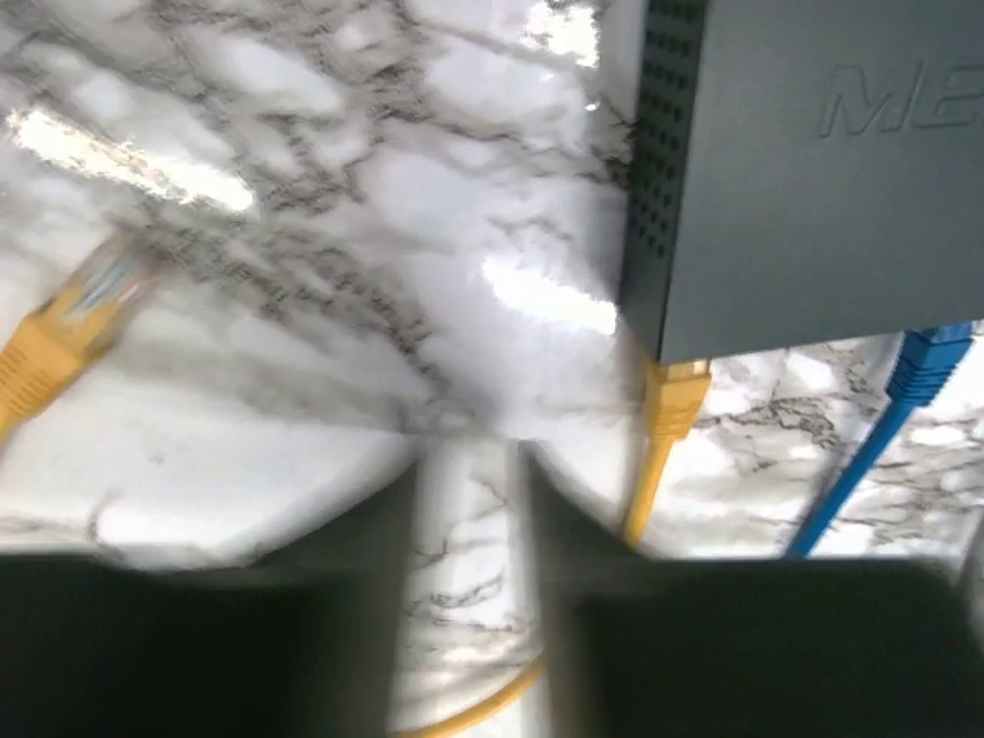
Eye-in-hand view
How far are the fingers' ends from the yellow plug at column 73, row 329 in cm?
8.9 cm
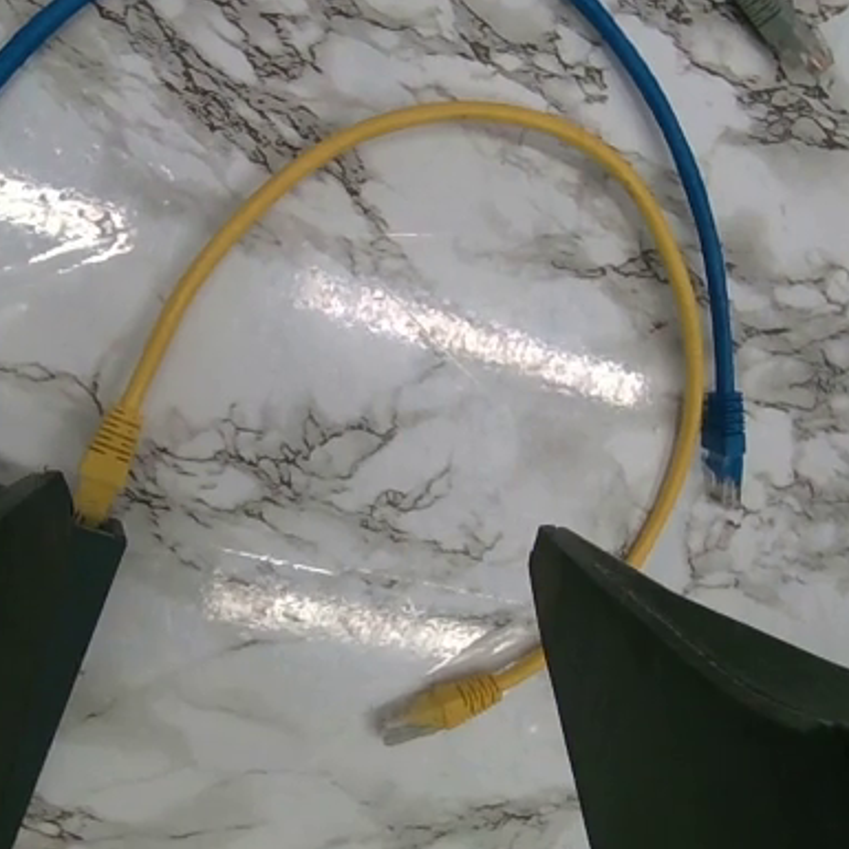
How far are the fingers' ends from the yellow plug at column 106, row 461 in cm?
10.7 cm
